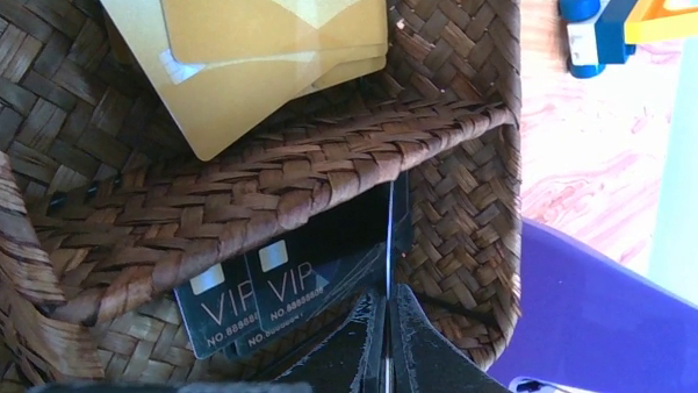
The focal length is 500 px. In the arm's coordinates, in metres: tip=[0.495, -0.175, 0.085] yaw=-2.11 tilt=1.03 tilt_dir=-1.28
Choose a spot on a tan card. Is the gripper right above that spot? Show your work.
Tan card: pixel (258, 1)
Going straight down, the gripper lands at: (289, 262)
Offset right in the picture ≈ -0.017 m
Offset up in the picture ≈ 0.082 m
Picture right, in the arm's axes = (cos(yaw), sin(yaw)) = (cos(-2.11), sin(-2.11)) = (-0.513, -0.858)
Picture up, in the arm's axes = (-sin(yaw), cos(yaw)) = (0.858, -0.513)
Move = offset right · picture right + offset up · picture up = -0.017 · (-0.513, -0.858) + 0.082 · (0.858, -0.513) = (0.079, -0.027) m
Goal = tip + move = (0.495, -0.175) + (0.079, -0.027) = (0.574, -0.202) m
Distance to move = √(0.079² + (-0.027)²) = 0.083 m
Lined up (within 0.02 m)? 0.083 ≥ 0.02, so no
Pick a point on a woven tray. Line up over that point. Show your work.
Woven tray: pixel (29, 118)
Going straight down, the gripper lands at: (289, 262)
Offset right in the picture ≈ -0.069 m
Offset up in the picture ≈ 0.049 m
Picture right, in the arm's axes = (cos(yaw), sin(yaw)) = (cos(-2.11), sin(-2.11)) = (-0.513, -0.858)
Picture up, in the arm's axes = (-sin(yaw), cos(yaw)) = (0.858, -0.513)
Move = offset right · picture right + offset up · picture up = -0.069 · (-0.513, -0.858) + 0.049 · (0.858, -0.513) = (0.077, 0.034) m
Goal = tip + move = (0.495, -0.175) + (0.077, 0.034) = (0.572, -0.141) m
Distance to move = √(0.077² + 0.034²) = 0.084 m
Lined up already (within 0.02 m)? 0.084 ≥ 0.02, so no
